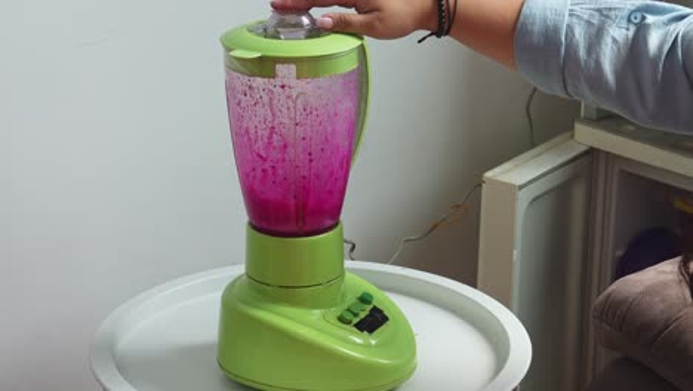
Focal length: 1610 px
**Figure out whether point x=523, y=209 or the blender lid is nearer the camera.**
the blender lid

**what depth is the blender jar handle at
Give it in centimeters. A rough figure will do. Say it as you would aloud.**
one hundred seventy-eight centimetres

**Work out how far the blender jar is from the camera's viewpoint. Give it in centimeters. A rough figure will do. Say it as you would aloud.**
one hundred seventy-one centimetres

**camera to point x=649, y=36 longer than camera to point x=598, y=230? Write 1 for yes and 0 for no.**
0

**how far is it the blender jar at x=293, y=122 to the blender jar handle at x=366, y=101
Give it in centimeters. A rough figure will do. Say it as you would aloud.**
eleven centimetres

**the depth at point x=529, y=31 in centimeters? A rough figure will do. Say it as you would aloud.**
one hundred sixty-nine centimetres

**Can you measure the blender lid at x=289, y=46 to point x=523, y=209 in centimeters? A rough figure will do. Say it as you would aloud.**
seventy-three centimetres

